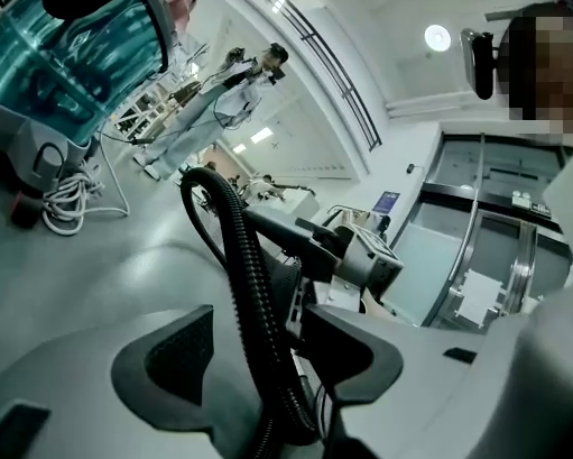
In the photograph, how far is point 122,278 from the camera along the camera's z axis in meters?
0.193

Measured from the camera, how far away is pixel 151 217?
0.470 m

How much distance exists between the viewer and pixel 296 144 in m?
3.871

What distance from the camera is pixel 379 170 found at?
9.942ft

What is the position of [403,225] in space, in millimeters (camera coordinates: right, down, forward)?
(1816, -59, 2432)

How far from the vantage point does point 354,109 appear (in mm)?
2891

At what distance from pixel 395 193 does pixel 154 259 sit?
10.138 feet

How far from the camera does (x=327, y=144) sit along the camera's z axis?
10.485 ft

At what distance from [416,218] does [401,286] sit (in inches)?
46.78

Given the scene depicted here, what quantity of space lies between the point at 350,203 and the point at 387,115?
2808mm

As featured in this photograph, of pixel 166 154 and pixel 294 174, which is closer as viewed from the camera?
pixel 166 154

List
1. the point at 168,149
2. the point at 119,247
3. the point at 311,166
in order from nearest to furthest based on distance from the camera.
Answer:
the point at 119,247 → the point at 168,149 → the point at 311,166

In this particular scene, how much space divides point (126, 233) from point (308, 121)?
3.512 metres

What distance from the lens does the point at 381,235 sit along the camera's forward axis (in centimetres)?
205.7

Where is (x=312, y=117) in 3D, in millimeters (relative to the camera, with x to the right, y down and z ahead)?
(487, -1909, 2592)

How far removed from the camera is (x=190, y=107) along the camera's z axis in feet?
3.098

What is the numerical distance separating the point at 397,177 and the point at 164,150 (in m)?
3.304

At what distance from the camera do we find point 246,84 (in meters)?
1.019

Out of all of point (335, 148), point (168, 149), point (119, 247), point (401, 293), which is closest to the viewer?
point (119, 247)

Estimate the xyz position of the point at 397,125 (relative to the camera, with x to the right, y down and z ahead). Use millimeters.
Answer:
(2786, -2488, 3450)

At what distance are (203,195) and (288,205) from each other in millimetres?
2065

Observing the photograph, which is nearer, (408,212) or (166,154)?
(166,154)
